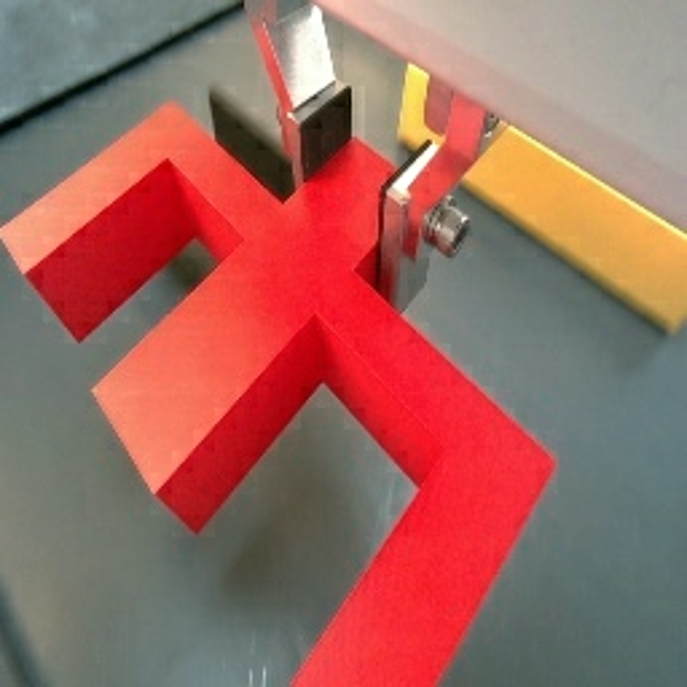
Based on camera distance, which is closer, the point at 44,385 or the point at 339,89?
the point at 339,89

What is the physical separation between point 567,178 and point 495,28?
0.256 meters

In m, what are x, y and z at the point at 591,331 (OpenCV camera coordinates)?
(0.172, -0.006, 0.279)

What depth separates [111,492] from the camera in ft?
0.716

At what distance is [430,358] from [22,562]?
0.696 feet

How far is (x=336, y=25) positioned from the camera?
0.447m

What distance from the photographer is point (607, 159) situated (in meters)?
0.060

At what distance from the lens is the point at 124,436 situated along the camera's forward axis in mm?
112

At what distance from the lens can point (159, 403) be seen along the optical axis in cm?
11.5

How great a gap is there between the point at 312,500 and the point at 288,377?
10.7 cm

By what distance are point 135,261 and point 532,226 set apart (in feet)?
0.895

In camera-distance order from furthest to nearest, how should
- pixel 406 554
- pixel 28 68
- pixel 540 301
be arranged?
pixel 28 68 → pixel 540 301 → pixel 406 554

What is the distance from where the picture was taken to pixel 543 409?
0.251m

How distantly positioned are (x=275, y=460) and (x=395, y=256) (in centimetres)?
13.1

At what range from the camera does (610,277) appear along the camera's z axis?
0.947ft

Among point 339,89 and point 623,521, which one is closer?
point 339,89

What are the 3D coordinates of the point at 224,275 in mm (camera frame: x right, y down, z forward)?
(-35, -16, 132)

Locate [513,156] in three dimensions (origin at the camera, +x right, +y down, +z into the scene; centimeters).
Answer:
(12.7, -10.0, 29.7)

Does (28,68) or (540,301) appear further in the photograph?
(28,68)

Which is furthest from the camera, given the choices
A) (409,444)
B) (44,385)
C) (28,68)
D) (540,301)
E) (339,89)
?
(28,68)

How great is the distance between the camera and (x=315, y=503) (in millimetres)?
220

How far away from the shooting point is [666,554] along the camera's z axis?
21.6 cm

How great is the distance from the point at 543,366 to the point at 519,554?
0.095m
